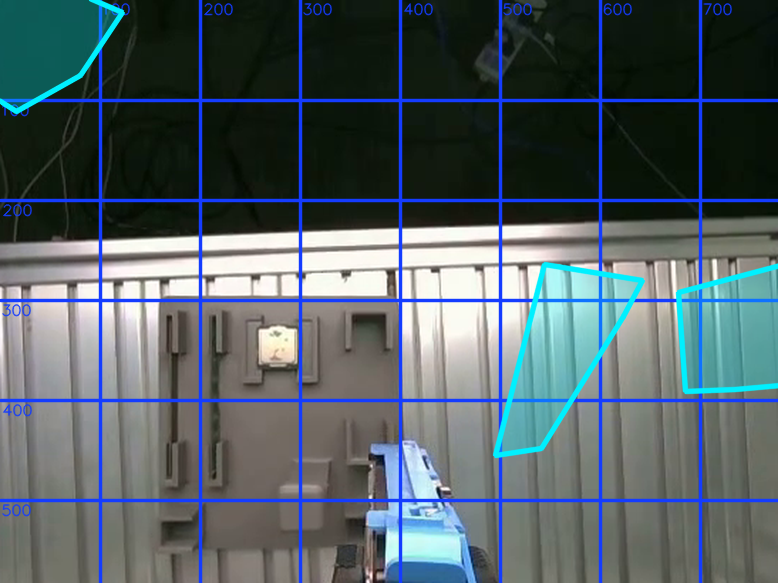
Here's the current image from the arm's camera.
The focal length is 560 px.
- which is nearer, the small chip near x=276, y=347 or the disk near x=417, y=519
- The disk
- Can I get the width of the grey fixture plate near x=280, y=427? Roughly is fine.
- 204 millimeters
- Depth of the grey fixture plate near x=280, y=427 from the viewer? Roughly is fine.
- 483 millimeters
